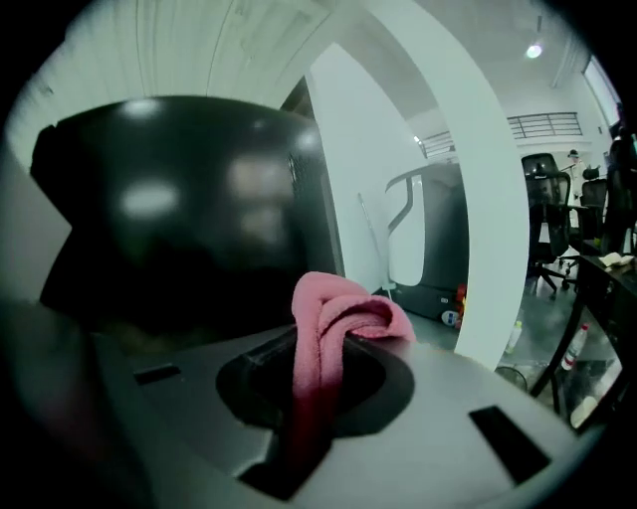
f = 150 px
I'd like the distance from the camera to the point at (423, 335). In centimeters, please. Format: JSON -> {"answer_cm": 85.9}
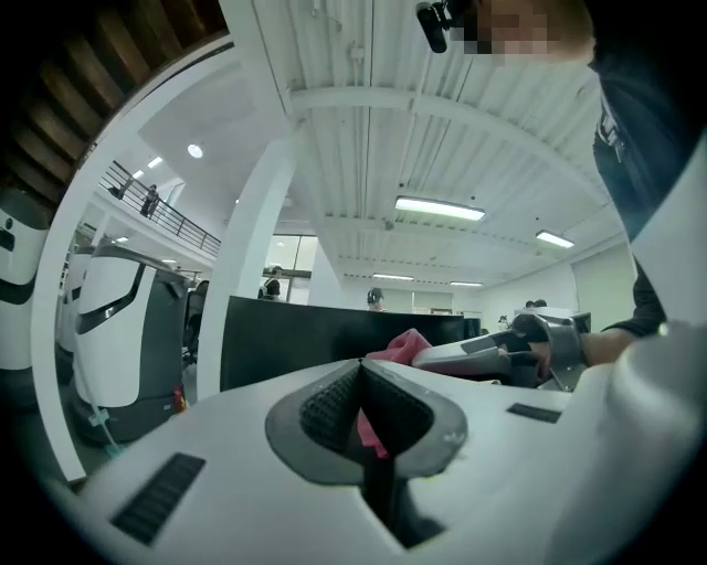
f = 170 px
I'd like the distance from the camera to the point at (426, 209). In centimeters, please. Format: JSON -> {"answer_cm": 188.4}
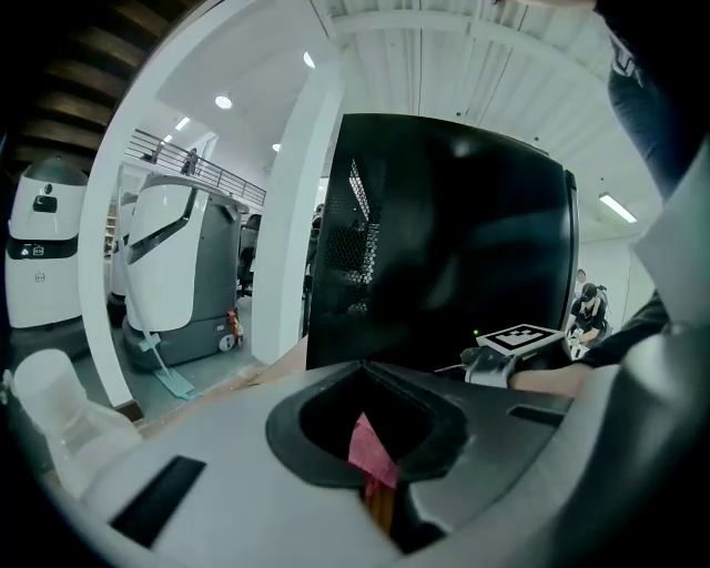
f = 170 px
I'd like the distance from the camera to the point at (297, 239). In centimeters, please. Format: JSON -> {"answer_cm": 96.5}
